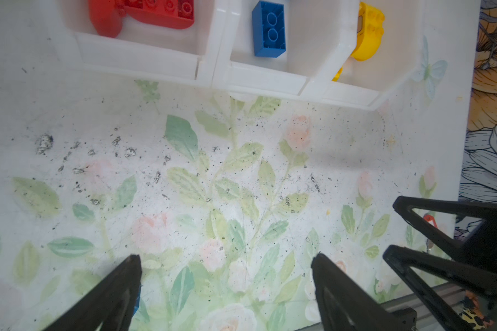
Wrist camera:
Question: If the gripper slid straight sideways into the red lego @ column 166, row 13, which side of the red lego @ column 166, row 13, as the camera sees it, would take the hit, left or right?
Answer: Right.

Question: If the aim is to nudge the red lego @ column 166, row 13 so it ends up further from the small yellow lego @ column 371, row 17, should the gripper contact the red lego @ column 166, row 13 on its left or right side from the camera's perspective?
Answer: Right.

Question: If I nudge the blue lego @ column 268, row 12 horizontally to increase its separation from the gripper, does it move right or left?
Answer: Right.

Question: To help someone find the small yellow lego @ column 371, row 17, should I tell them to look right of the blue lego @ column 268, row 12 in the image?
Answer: Yes.

